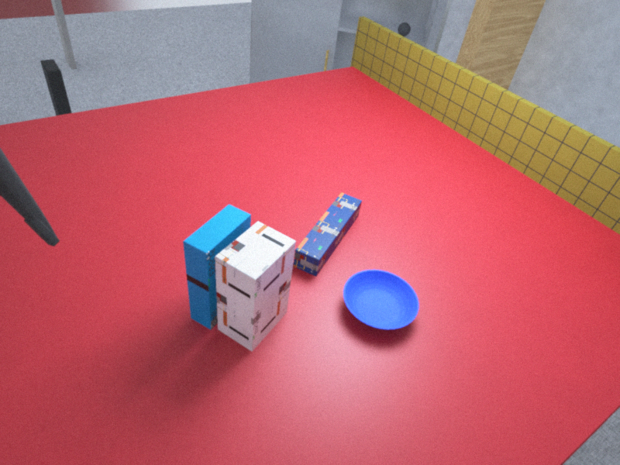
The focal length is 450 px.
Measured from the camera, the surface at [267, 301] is 61.3 cm away.
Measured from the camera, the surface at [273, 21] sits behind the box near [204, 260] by 148.0 cm.
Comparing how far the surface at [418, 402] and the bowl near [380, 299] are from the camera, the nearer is the surface at [418, 402].
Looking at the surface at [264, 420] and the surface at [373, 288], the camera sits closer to the surface at [264, 420].
